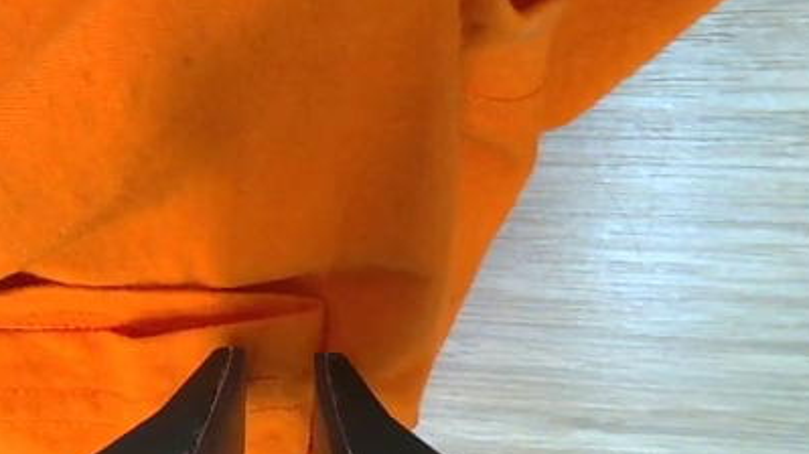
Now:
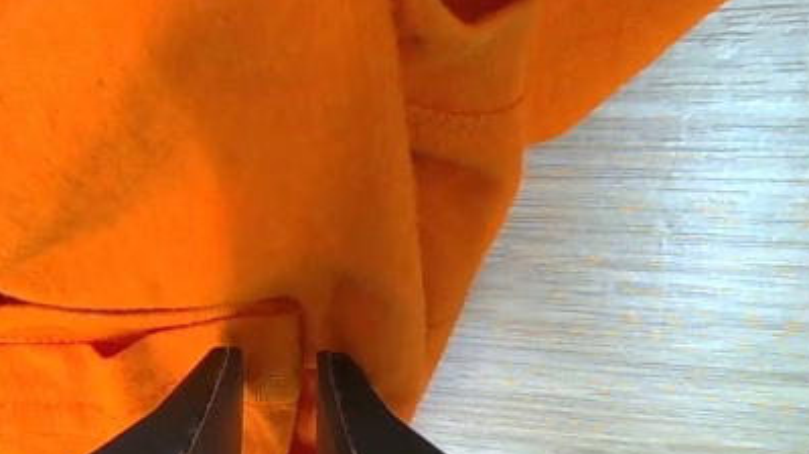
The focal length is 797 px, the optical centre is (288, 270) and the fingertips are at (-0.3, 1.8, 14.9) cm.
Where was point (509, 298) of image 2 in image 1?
[510, 277]
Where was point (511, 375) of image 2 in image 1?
[510, 350]
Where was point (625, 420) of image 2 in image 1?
[613, 389]
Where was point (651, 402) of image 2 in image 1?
[637, 371]
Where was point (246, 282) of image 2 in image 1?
[285, 260]
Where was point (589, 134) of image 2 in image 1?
[588, 125]
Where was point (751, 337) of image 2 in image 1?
[727, 310]
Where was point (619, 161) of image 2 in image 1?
[614, 149]
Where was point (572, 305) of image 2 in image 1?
[568, 282]
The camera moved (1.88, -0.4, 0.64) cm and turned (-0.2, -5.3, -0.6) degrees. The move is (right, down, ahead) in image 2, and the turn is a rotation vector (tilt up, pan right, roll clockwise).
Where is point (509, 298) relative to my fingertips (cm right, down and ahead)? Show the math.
Match in image 1: (510, 277)
Lens distortion: small
Without the rotation = (510, 277) rotated by (0.2, 5.3, 0.6) degrees = (592, 277)
Parallax in x = 592 - 509 = 83 px
Pixels from centre = 592 - 288 = 304 px
Depth = (focal length * move right - pixels from centre * move ahead) / parallax = (797 * 1.88 - 304 * 0.64) / 83 = (1498.36 - 194.56) / 83 = 1303.8 / 83 = 15.7 cm
Right of the camera = (x - centre x) * depth / focal length = (509 - 288) * 15.7 / 797 = 4.4 cm
Down from the camera = (y - centre y) * depth / focal length = (298 - 270) * 15.7 / 797 = 0.6 cm
Offset = (right, down, depth) - fingertips = (4.4, 0.6, 15.7) - (-0.3, 1.8, 14.9) = (4.7, -1.2, 0.8) cm
Would the fingertips close on that exact spot? maybe
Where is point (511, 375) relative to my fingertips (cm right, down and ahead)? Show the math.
Match in image 1: (510, 350)
Lens distortion: small
Without the rotation = (510, 350) rotated by (0.2, 5.3, 0.6) degrees = (591, 352)
Parallax in x = 591 - 511 = 80 px
Pixels from centre = 591 - 288 = 303 px
Depth = (focal length * move right - pixels from centre * move ahead) / parallax = (797 * 1.88 - 303 * 0.64) / 80 = (1498.36 - 193.92) / 80 = 1304.44 / 80 = 16.3 cm
Right of the camera = (x - centre x) * depth / focal length = (511 - 288) * 16.3 / 797 = 4.6 cm
Down from the camera = (y - centre y) * depth / focal length = (375 - 270) * 16.3 / 797 = 2.1 cm
Offset = (right, down, depth) - fingertips = (4.6, 2.1, 16.3) - (-0.3, 1.8, 14.9) = (4.9, 0.3, 1.4) cm
Would the fingertips close on that exact spot? maybe
